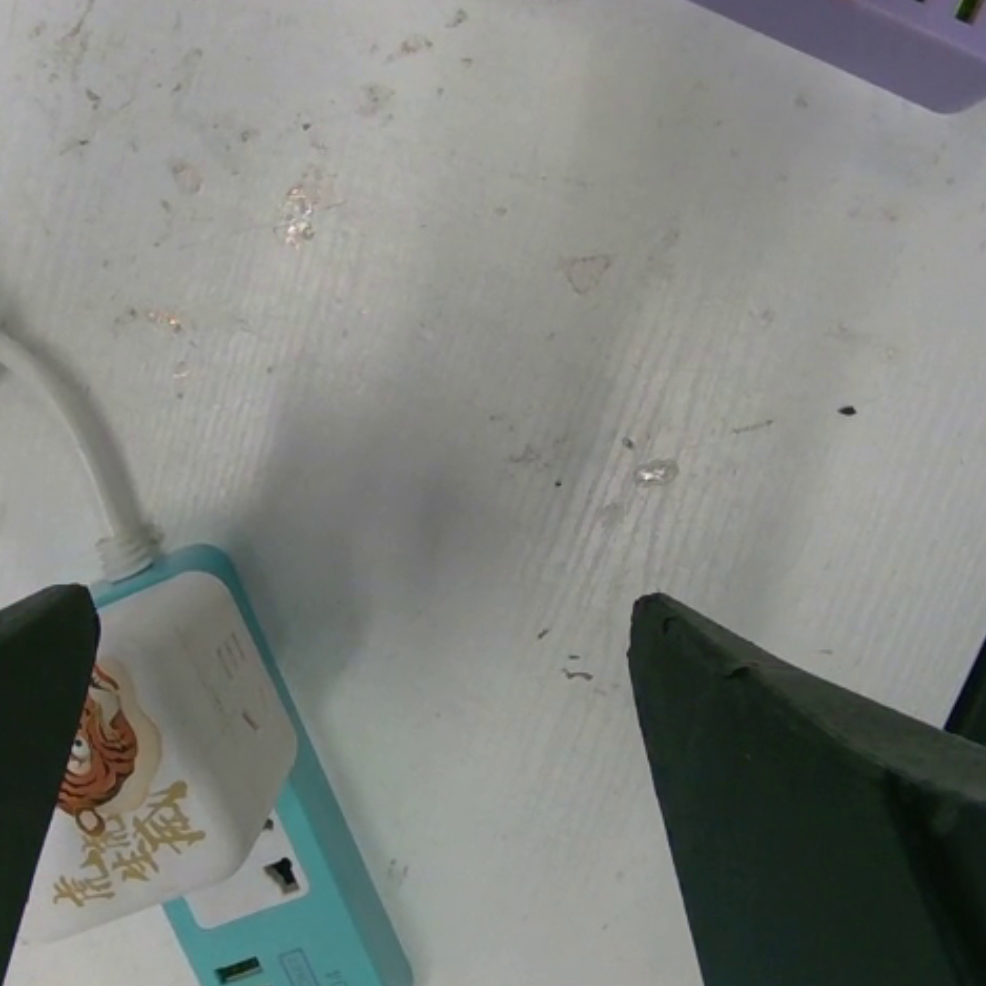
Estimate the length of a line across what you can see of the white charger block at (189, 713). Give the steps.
Real span ≈ 7.4 cm
Endpoints: (142, 906), (222, 584)
Apparent span = sqrt((222 - 142)^2 + (906 - 584)^2) = 332 px
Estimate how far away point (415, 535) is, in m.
0.26
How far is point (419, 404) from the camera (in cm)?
25.7
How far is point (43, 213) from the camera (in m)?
0.25
